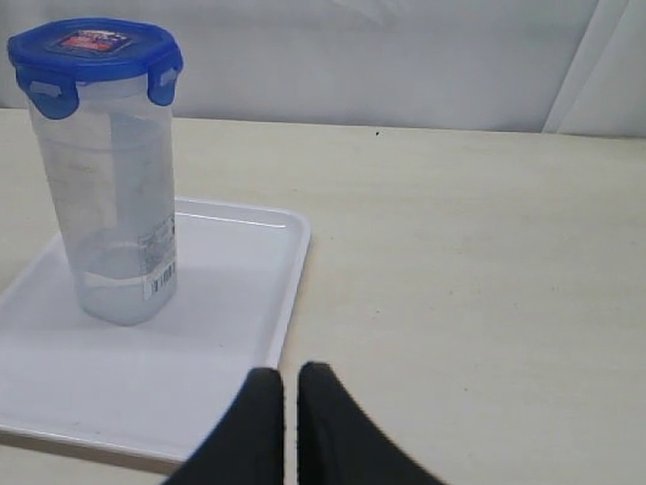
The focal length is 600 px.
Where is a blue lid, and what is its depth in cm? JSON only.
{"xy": [60, 54], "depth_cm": 29.0}
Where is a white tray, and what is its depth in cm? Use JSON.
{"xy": [40, 369], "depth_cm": 37.0}
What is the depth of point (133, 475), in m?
0.31
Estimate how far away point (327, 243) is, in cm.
49.4
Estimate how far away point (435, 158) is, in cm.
63.3
